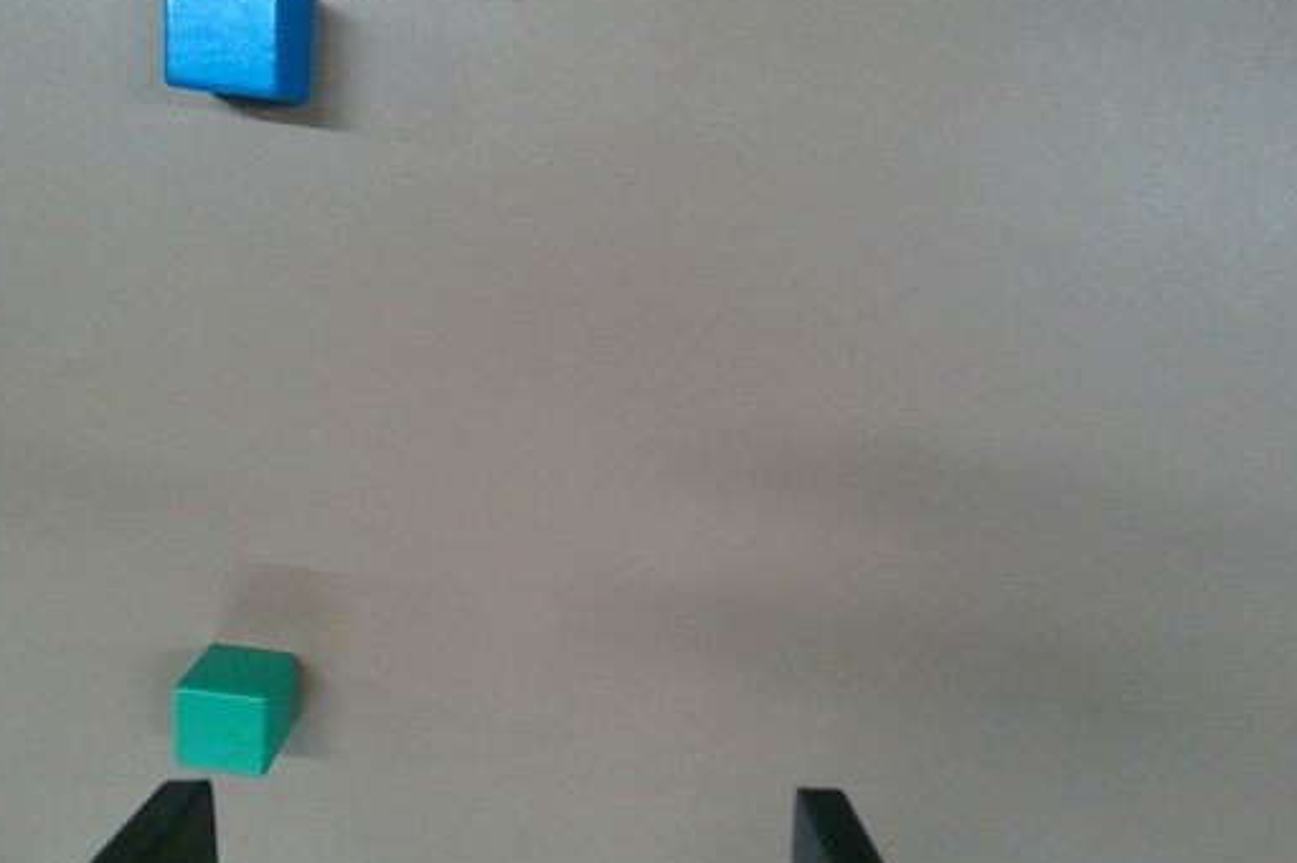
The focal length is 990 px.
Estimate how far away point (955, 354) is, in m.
0.493
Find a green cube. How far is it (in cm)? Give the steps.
Location: (237, 711)
Edges: (226, 773), (241, 647)
Span in pixels = sqrt((241 - 226)**2 + (773 - 647)**2) = 127 px
Physical span ~ 6.7 cm
Distance from the camera = focal length * physical span / span in pixels = 990 * 6.7 / 127 = 52.2 cm
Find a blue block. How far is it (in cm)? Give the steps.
Location: (237, 34)
Edges: (164, 27), (313, 42)
Span in pixels = sqrt((313 - 164)**2 + (42 - 27)**2) = 150 px
Physical span ~ 6.4 cm
Distance from the camera = focal length * physical span / span in pixels = 990 * 6.4 / 150 = 42.2 cm
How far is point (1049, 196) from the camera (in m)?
0.471
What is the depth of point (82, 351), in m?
0.507
